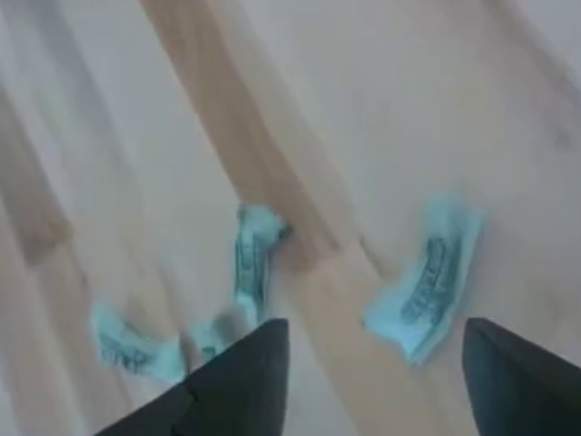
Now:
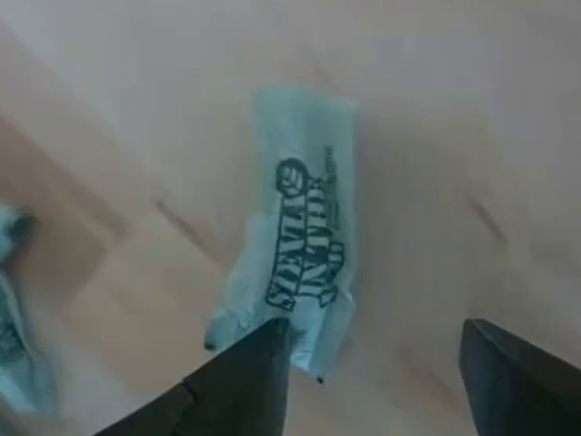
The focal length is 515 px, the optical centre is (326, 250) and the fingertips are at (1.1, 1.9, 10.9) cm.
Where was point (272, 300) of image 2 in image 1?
[404, 314]
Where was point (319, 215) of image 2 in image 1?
[445, 274]
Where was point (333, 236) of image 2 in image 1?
[449, 288]
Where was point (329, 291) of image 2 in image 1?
[438, 316]
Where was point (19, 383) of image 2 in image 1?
[257, 313]
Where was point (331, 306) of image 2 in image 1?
[436, 324]
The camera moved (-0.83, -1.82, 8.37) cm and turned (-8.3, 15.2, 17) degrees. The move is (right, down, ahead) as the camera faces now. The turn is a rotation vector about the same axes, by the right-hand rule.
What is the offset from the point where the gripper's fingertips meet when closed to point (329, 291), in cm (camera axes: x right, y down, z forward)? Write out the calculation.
Same point in image 1: (438, 316)
Lens distortion: small
With the camera's turn undone = (438, 316) rotated by (8.3, -15.2, -17) degrees = (304, 226)
Shift in y = 226 − 291 = -65 px
Pixels from centre = 226 − 250 = -24 px
Depth = (focal length × move down − pixels from centre × move ahead) / shift = (515 × (-1.82) − (-24) × 8.37) / (-65) = (-937.3 − (-200.88)) / (-65) = -736.42 / (-65) = 11.3 cm
Right of the camera = (x − centre x) × depth / focal length = (329 − 326) × 11.3 / 515 = 0.1 cm
Down from the camera = (y − centre y) × depth / focal length = (291 − 250) × 11.3 / 515 = 0.9 cm
From the fingertips = (right, down, depth) − fingertips = (0.1, 0.9, 11.3) − (1.1, 1.9, 10.9) = (-1.0, -1.0, 0.4) cm
Between the fingers? maybe
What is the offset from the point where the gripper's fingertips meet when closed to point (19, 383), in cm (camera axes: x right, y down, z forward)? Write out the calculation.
Same point in image 1: (257, 313)
Lens distortion: small
With the camera's turn undone = (257, 313) rotated by (8.3, -15.2, -17) degrees = (125, 280)
Shift in x = 125 − 19 = 106 px
Pixels from centre = 125 − 326 = -201 px
Depth = (focal length × move right − pixels from centre × move ahead) / shift = (515 × (-0.83) − (-201) × 8.37) / 106 = (-427.45 − (-1682.37)) / 106 = 1254.92 / 106 = 11.8 cm
Right of the camera = (x − centre x) × depth / focal length = (19 − 326) × 11.8 / 515 = -7.0 cm
Down from the camera = (y − centre y) × depth / focal length = (383 − 250) × 11.8 / 515 = 3.0 cm
From the fingertips = (right, down, depth) − fingertips = (-7.0, 3.0, 11.8) − (1.1, 1.9, 10.9) = (-8.1, 1.1, 0.9) cm
Between the fingers? no
